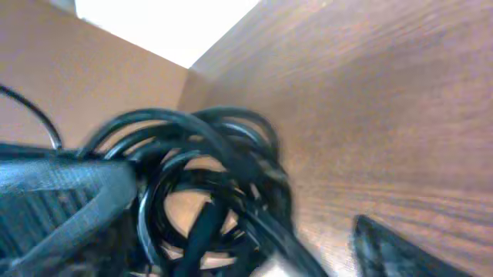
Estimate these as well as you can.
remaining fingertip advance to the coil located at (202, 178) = 3.0 centimetres
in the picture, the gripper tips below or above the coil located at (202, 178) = below
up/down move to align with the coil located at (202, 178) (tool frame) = 0.3 centimetres up
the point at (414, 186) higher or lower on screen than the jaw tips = higher
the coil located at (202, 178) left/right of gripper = left
